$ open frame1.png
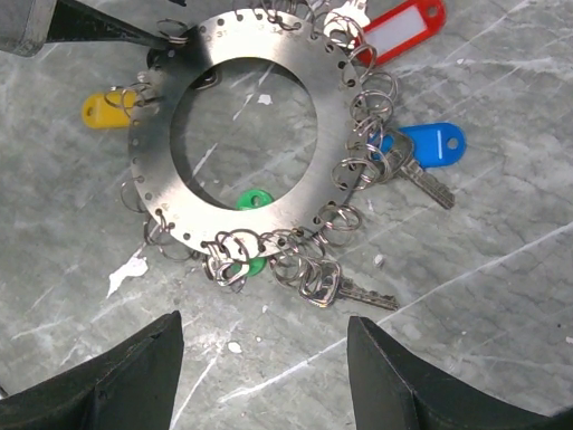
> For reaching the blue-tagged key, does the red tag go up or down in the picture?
Down.
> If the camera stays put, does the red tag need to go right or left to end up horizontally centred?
Left.
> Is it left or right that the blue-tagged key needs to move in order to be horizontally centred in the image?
Left.
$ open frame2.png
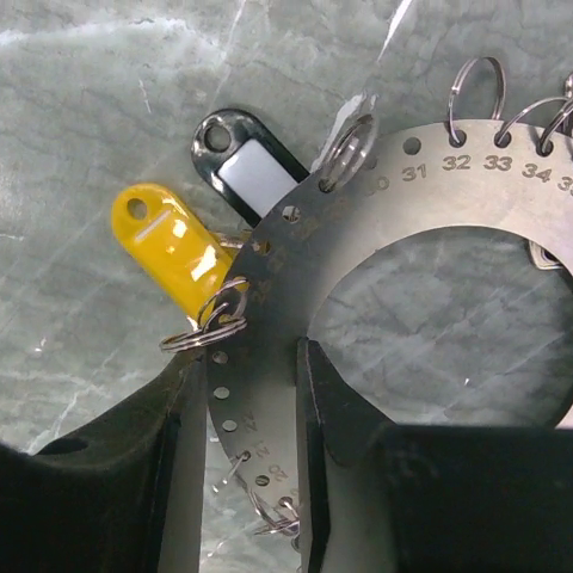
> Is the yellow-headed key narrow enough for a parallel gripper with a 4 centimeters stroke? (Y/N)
Y.
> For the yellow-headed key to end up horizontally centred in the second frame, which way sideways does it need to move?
Right.
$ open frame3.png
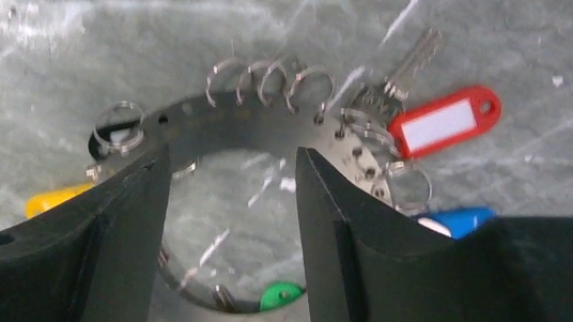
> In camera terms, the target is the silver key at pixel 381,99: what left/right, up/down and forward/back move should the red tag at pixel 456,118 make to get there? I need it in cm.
Left: 3.1 centimeters, up: 0.8 centimeters, forward: 0.2 centimeters.
